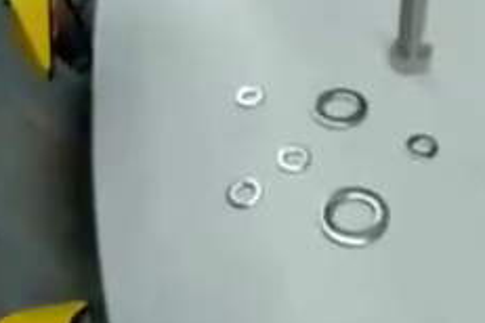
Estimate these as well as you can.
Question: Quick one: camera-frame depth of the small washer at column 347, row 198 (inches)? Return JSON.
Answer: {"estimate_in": 9.2}

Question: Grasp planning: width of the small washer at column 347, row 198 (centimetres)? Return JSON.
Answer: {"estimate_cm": 3.5}

